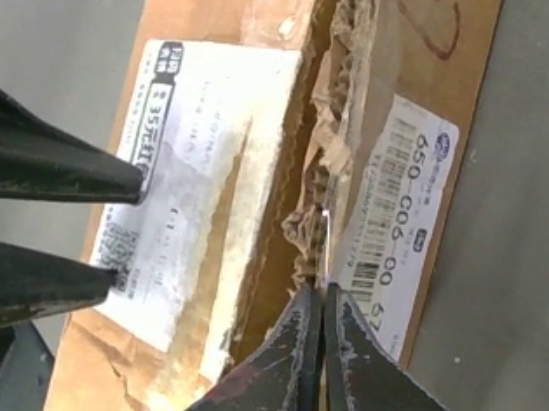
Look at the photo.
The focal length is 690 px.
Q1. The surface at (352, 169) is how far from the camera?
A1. About 15.3 centimetres.

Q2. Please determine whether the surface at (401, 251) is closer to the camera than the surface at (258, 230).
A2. No.

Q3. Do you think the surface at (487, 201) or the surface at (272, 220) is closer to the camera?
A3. The surface at (272, 220).

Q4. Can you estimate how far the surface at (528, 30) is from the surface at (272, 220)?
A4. About 9.9 centimetres.

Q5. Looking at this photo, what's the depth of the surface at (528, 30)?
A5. About 18.9 centimetres.

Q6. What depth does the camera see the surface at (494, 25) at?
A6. About 19.5 centimetres.

